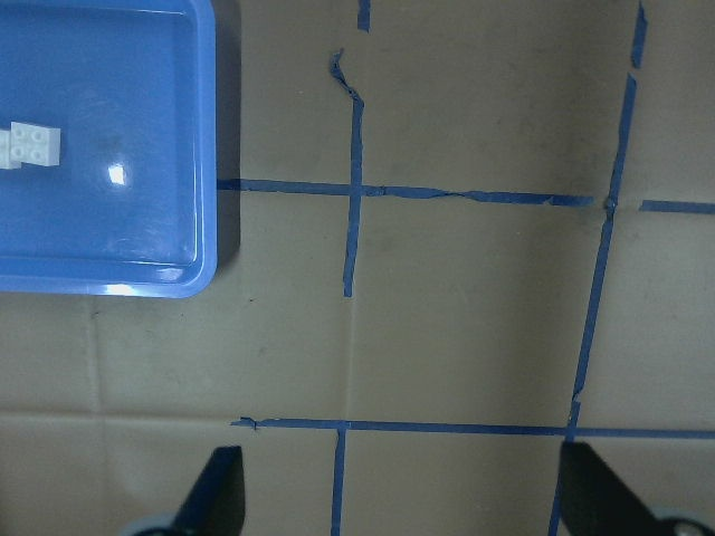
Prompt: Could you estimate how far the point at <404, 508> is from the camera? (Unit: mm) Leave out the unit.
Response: 555

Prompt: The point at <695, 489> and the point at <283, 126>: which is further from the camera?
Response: point at <695, 489>

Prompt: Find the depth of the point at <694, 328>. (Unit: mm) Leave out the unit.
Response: 513

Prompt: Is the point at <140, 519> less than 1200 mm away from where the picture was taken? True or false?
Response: true

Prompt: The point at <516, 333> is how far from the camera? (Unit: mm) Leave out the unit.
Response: 508

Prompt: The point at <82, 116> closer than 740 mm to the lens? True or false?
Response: true

